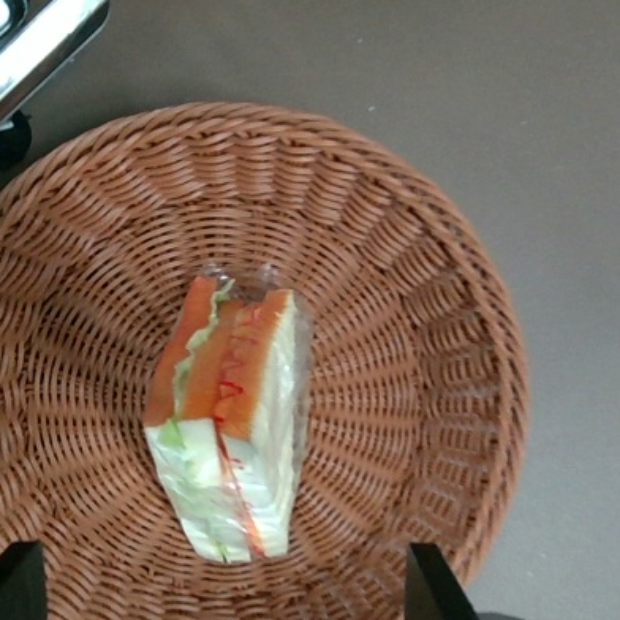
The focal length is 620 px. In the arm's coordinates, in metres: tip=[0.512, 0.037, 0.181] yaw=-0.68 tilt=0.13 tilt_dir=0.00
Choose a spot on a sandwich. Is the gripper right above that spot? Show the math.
Sandwich: pixel (226, 421)
Going straight down, the gripper lands at: (224, 482)
Error right in the picture ~ 0.001 m
Error up in the picture ~ 0.027 m
Picture right, in the arm's axes = (cos(yaw), sin(yaw)) = (cos(-0.68), sin(-0.68)) = (0.778, -0.629)
Picture up, in the arm's axes = (-sin(yaw), cos(yaw)) = (0.629, 0.778)
Move = error right * picture right + error up * picture up = 0.001 * (0.778, -0.629) + 0.027 * (0.629, 0.778) = (0.018, 0.020) m
New position = tip + move = (0.512, 0.037) + (0.018, 0.020) = (0.530, 0.057) m
Length of the move = sqrt(0.018**2 + 0.020**2) = 0.027 m
Lined up (within 0.02 m)? 0.027 >= 0.02, so no
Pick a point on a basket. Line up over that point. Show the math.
Basket: pixel (462, 287)
Going straight down, the gripper lands at: (224, 482)
Error right in the picture ~ 0.117 m
Error up in the picture ~ 0.075 m
Picture right, in the arm's axes = (cos(yaw), sin(yaw)) = (cos(-0.68), sin(-0.68)) = (0.778, -0.629)
Picture up, in the arm's axes = (-sin(yaw), cos(yaw)) = (0.629, 0.778)
Move = error right * picture right + error up * picture up = 0.117 * (0.778, -0.629) + 0.075 * (0.629, 0.778) = (0.138, -0.015) m
New position = tip + move = (0.512, 0.037) + (0.138, -0.015) = (0.650, 0.022) m
Length of the move = sqrt(0.138**2 + (-0.015)**2) = 0.139 m
Lined up before the move (within 0.02 m)? 0.139 >= 0.02, so no
